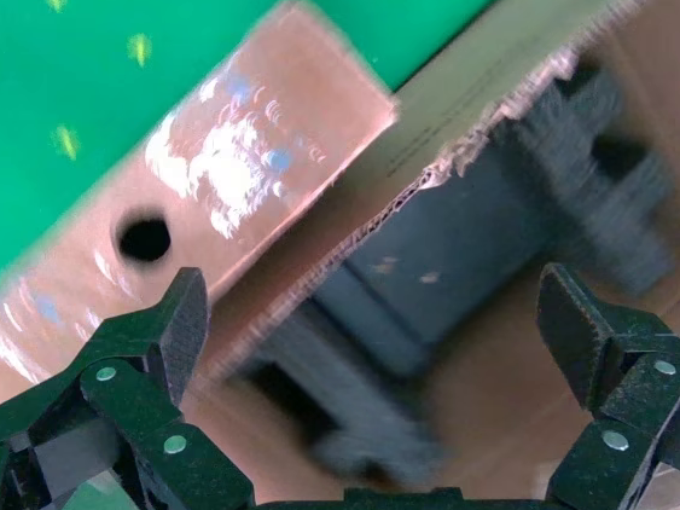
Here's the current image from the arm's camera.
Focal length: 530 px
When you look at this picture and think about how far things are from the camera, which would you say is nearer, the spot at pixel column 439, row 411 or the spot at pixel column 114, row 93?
the spot at pixel column 114, row 93

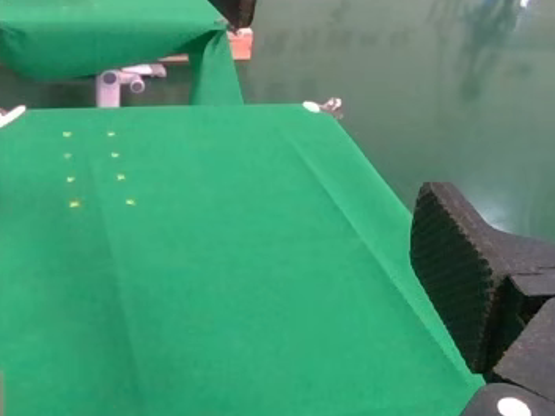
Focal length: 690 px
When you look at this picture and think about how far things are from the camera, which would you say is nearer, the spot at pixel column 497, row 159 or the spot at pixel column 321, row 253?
the spot at pixel column 321, row 253

